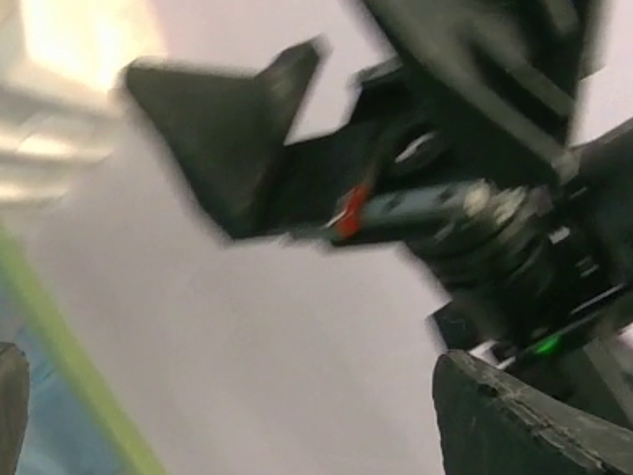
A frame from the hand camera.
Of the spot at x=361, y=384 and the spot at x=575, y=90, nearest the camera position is the spot at x=575, y=90.
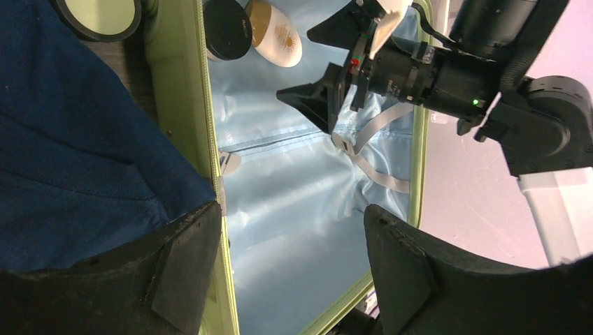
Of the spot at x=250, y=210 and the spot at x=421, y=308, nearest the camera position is the spot at x=421, y=308.
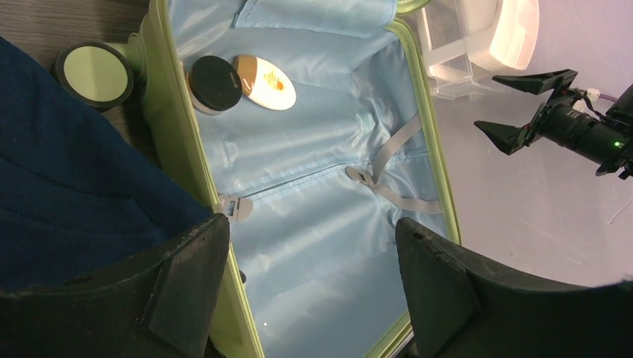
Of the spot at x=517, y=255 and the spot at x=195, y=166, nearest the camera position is the spot at x=195, y=166.
